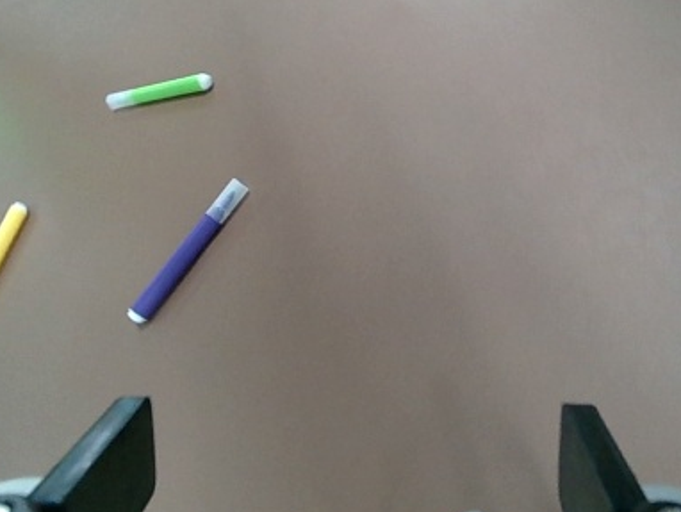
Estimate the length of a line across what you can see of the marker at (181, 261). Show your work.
Actual size ≈ 13.1 cm
Edge pixels: (134, 322), (241, 184)
Apparent size = sqrt((241 - 134)^2 + (322 - 184)^2) = 175 px
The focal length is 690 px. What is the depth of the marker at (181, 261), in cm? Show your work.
Depth = focal length * actual size / apparent size = 690 * 13.1 / 175 = 51.7 cm
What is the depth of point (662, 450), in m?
0.327
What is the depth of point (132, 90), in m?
0.695
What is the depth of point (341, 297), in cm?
45.7
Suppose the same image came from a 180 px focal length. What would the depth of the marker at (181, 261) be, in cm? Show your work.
Depth = focal length * actual size / apparent size = 180 * 13.1 / 175 = 13.5 cm
